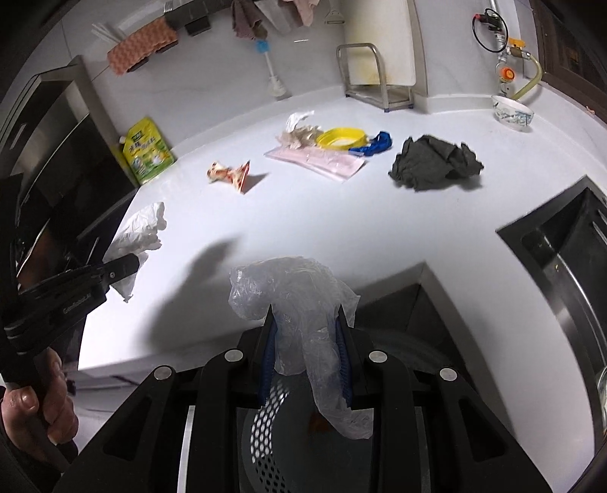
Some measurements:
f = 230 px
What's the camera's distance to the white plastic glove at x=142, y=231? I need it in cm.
Roughly 17.4 cm from the viewpoint.
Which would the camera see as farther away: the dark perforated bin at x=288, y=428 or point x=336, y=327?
I think the dark perforated bin at x=288, y=428.
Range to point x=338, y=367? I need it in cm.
9.1 cm or so.
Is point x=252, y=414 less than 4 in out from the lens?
no
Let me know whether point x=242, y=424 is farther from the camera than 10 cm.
yes
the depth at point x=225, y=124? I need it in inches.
About 21.5 in from the camera.
